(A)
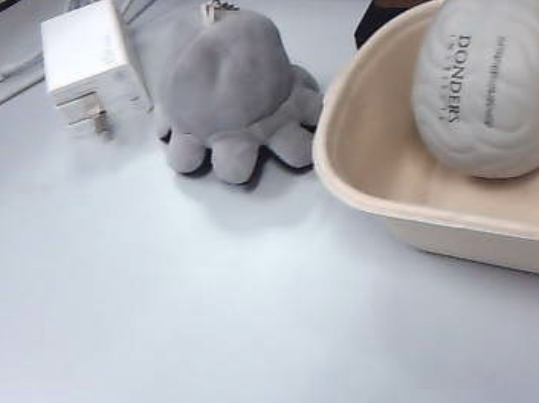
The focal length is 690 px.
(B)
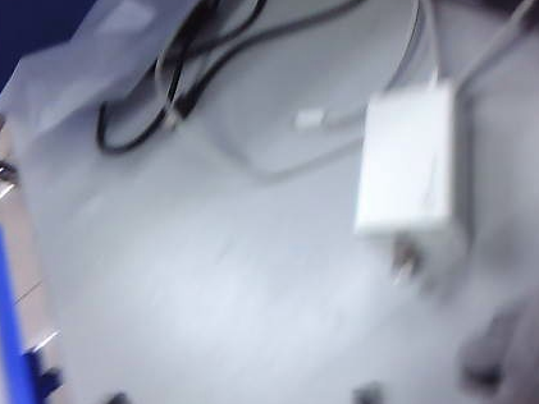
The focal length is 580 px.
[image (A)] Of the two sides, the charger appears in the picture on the left.
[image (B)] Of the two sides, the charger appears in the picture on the right.
